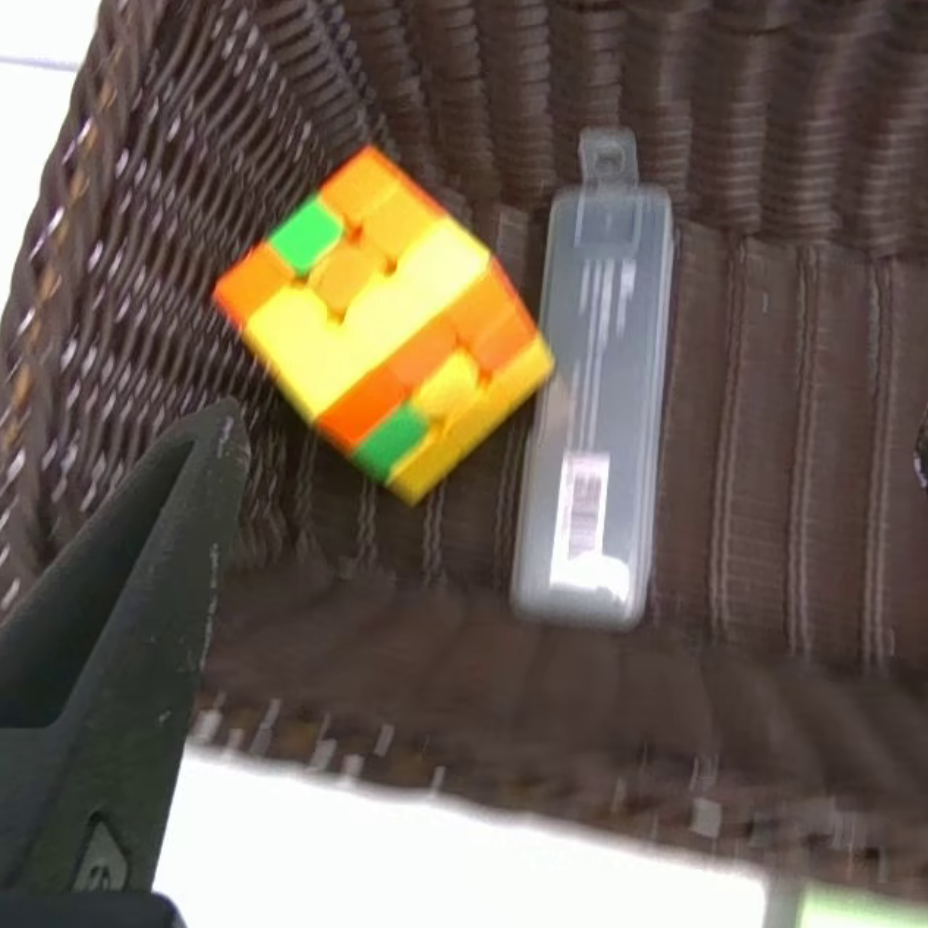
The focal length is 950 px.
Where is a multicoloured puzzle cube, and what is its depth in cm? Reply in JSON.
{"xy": [384, 320], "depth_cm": 22.8}
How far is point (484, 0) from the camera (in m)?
0.245
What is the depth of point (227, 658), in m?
0.209
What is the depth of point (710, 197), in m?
0.292
